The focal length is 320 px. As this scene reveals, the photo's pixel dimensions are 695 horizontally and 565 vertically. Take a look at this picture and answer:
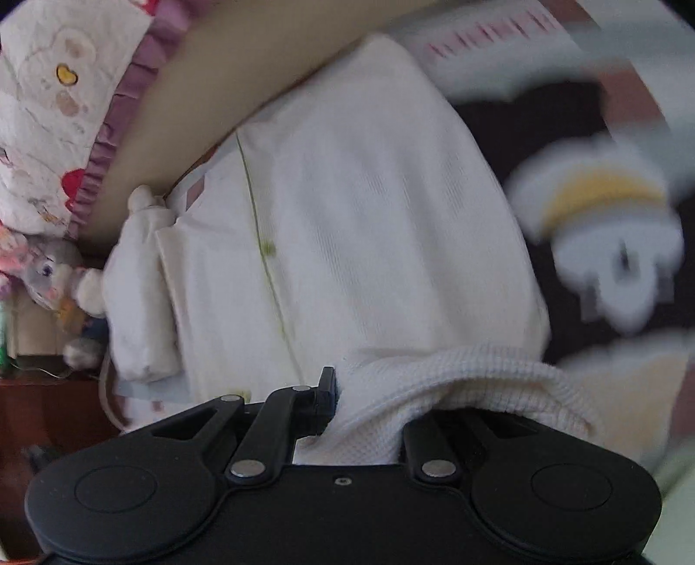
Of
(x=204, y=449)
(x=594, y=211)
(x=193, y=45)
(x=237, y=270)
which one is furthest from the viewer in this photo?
(x=237, y=270)

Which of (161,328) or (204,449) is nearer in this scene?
(204,449)

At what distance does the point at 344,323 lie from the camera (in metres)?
0.301

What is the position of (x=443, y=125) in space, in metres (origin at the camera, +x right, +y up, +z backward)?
(0.090, 0.154, -0.247)

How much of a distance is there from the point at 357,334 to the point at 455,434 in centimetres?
21.4

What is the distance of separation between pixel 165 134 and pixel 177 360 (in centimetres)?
39.0

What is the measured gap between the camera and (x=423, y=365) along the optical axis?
8.5 centimetres

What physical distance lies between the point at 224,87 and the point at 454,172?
0.330 meters

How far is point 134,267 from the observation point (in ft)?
1.695

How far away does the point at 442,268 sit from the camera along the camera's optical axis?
246 millimetres

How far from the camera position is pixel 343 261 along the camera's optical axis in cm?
30.3

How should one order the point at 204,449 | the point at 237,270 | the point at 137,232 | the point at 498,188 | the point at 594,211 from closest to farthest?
the point at 204,449, the point at 594,211, the point at 498,188, the point at 237,270, the point at 137,232

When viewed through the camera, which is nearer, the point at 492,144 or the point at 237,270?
the point at 492,144

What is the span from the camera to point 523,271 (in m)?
0.209

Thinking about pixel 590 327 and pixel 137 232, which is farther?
pixel 137 232

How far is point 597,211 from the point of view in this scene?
0.175 metres

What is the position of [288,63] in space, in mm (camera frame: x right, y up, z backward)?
(-67, 301, -329)

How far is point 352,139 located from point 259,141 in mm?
171

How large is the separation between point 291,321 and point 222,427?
272 mm

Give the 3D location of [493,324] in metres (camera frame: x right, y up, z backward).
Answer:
(0.112, -0.018, -0.221)

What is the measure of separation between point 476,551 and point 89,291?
34.60 inches

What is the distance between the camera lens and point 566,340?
18.8 cm

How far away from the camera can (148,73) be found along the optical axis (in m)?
0.279
